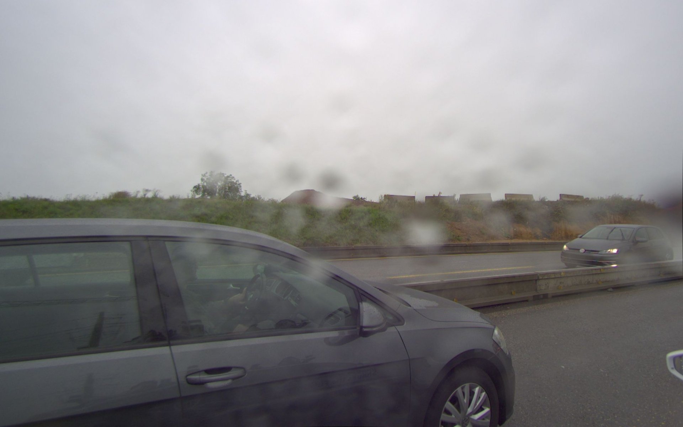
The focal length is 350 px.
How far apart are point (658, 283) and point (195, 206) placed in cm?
1926

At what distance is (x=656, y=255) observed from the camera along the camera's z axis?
26.3 ft

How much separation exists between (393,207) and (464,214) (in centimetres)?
700

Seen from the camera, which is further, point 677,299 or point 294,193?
point 294,193

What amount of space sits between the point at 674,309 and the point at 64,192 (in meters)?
22.7

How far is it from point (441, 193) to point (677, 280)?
92.8 ft

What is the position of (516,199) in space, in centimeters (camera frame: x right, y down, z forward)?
(1754, -166, 3570)

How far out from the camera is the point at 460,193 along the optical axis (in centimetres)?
3627

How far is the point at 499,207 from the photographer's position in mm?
34274

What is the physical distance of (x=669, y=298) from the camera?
7.72 metres

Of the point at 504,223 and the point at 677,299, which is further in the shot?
the point at 504,223

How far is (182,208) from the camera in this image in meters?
18.8

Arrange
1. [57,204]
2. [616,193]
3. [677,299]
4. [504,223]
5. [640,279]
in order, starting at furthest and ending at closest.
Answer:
[616,193]
[504,223]
[57,204]
[640,279]
[677,299]

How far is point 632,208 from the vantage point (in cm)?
3773

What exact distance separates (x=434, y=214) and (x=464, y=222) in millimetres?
2500

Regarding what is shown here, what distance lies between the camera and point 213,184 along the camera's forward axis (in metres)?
65.7

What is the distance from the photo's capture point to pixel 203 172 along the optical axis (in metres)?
64.4

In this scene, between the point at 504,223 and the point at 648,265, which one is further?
the point at 504,223

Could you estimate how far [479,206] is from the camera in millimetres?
34117

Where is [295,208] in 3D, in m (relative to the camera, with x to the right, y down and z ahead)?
(-3.13, -0.47, 22.38)

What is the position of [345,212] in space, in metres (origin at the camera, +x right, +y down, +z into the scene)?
(0.07, -0.22, 23.63)

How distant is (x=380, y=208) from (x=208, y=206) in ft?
39.2

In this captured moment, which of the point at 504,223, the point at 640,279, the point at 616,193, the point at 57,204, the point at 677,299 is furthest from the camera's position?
the point at 616,193
